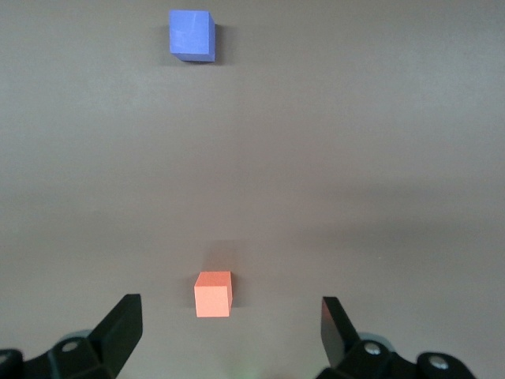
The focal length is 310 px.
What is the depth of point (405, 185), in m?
0.551
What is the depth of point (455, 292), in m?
0.595
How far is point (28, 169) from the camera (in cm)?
55.9
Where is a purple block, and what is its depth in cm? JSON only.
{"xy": [192, 35], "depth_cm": 44.9}
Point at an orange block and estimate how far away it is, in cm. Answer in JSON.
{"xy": [213, 294], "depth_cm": 54.9}
